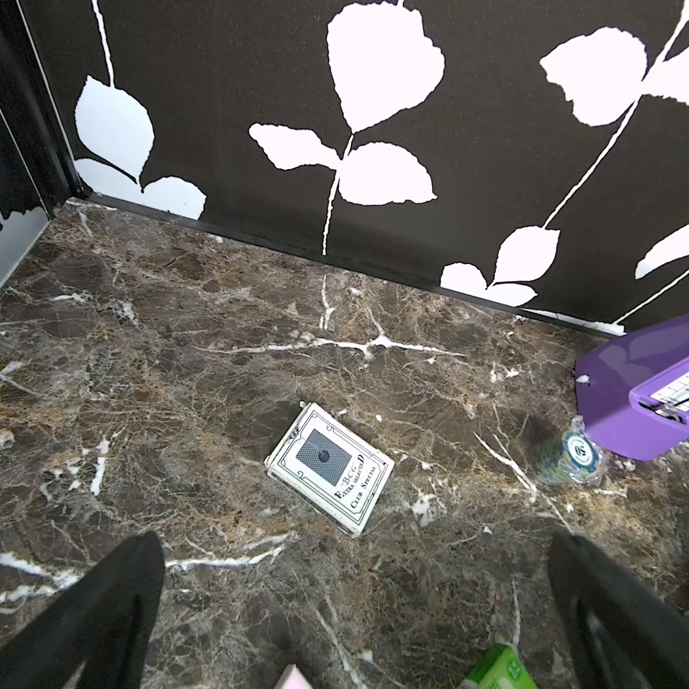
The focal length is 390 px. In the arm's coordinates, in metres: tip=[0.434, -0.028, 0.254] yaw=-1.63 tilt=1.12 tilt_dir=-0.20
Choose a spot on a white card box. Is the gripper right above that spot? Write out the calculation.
White card box: pixel (329, 467)
Spot straight below the gripper: (269, 608)
Offset right in the image ≈ 0.035 m
Offset up in the image ≈ 0.091 m
Image right, in the arm's axes = (cos(yaw), sin(yaw)) = (cos(-1.63), sin(-1.63)) = (-0.059, -0.998)
Image up, in the arm's axes = (-sin(yaw), cos(yaw)) = (0.998, -0.059)
Move = offset right × image right + offset up × image up = 0.035 × (-0.059, -0.998) + 0.091 × (0.998, -0.059) = (0.089, -0.040) m
Target = tip + move = (0.434, -0.028) + (0.089, -0.040) = (0.523, -0.068) m
Length of the move = √(0.089² + (-0.040)²) = 0.098 m
Lined up (within 0.02 m)? 0.098 ≥ 0.02, so no
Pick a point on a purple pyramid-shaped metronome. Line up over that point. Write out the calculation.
Purple pyramid-shaped metronome: pixel (686, 382)
Spot straight below the gripper: (269, 608)
Offset right in the image ≈ 0.365 m
Offset up in the image ≈ 0.169 m
Image right, in the arm's axes = (cos(yaw), sin(yaw)) = (cos(-1.63), sin(-1.63)) = (-0.059, -0.998)
Image up, in the arm's axes = (-sin(yaw), cos(yaw)) = (0.998, -0.059)
Move = offset right × image right + offset up × image up = 0.365 × (-0.059, -0.998) + 0.169 × (0.998, -0.059) = (0.147, -0.374) m
Target = tip + move = (0.434, -0.028) + (0.147, -0.374) = (0.581, -0.402) m
Length of the move = √(0.147² + (-0.374)²) = 0.402 m
Lined up before the move (within 0.02 m)? 0.402 ≥ 0.02, so no
